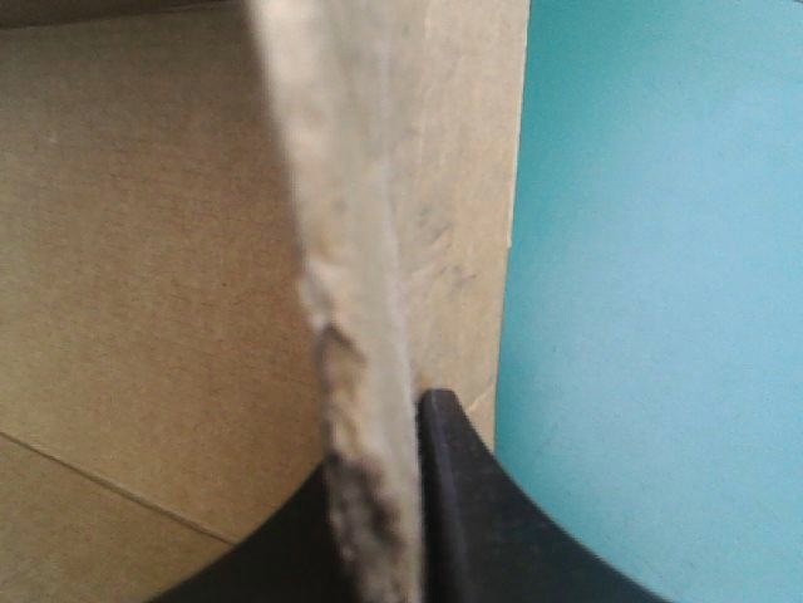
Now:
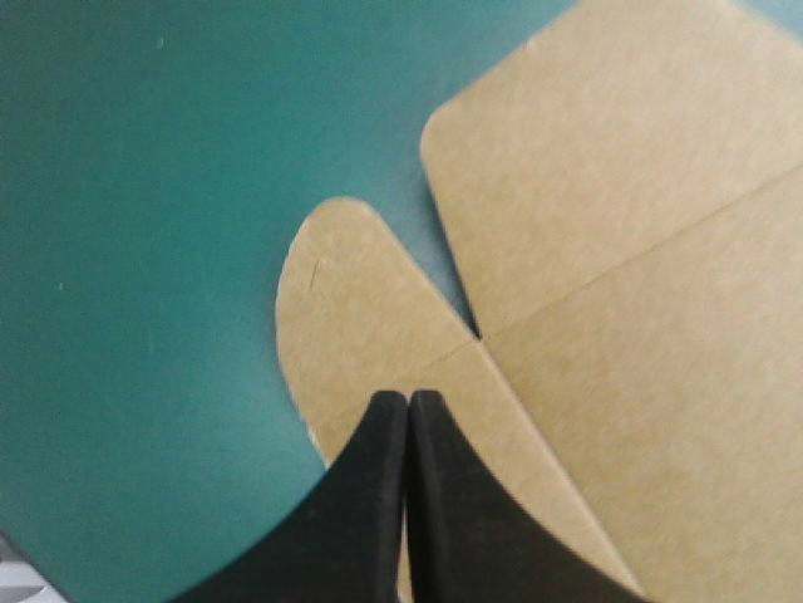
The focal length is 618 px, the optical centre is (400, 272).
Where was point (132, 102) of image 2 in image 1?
out of view
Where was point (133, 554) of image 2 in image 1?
out of view
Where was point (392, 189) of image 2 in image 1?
out of view
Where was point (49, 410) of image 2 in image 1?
out of view
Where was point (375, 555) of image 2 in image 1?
on the gripper
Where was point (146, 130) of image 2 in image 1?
out of view
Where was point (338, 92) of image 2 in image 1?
out of view
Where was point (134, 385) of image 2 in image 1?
out of view
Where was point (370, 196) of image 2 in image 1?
out of view
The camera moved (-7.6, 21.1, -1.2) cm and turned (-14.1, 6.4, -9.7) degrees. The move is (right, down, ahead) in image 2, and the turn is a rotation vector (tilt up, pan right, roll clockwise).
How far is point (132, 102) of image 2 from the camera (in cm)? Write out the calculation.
Match in image 1: out of view, so can't triangulate
Depth ≈ 33.0 cm
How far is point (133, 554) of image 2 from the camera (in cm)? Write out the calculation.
Match in image 1: out of view, so can't triangulate
Depth ≈ 30.5 cm
